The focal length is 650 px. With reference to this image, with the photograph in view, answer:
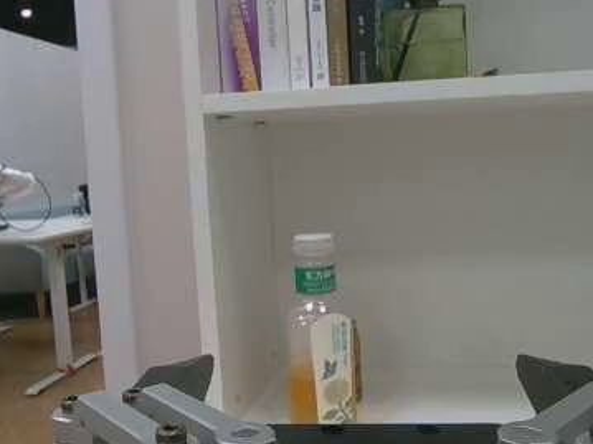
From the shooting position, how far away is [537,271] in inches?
31.90

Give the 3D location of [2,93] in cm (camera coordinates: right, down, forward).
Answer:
(-218.9, -96.2, 495.9)

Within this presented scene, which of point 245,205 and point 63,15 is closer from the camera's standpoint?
point 245,205

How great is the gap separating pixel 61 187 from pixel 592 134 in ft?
17.227

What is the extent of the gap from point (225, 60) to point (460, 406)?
0.454 m

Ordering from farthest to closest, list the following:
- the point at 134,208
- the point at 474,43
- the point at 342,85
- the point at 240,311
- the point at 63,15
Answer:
the point at 63,15 → the point at 134,208 → the point at 474,43 → the point at 240,311 → the point at 342,85

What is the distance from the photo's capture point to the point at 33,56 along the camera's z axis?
5340mm

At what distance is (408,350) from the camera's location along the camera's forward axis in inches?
33.71

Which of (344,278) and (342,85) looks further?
(344,278)

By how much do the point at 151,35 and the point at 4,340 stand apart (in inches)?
141.47

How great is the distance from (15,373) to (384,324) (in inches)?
118.95

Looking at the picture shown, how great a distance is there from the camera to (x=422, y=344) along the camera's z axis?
0.852 meters

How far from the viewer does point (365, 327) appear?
0.864 metres

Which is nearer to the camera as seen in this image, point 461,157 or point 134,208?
point 461,157

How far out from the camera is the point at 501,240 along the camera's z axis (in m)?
0.816

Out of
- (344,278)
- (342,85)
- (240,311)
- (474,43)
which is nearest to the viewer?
(342,85)

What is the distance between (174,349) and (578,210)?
575 mm

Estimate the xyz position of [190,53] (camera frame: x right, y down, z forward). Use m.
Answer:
(-0.100, -0.160, 0.623)

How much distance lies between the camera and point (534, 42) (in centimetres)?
78.1

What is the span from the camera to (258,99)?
2.024 ft

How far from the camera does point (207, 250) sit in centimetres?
64.2

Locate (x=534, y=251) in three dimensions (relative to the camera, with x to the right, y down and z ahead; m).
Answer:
(0.302, 0.038, 0.808)

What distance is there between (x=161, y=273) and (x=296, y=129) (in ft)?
0.916
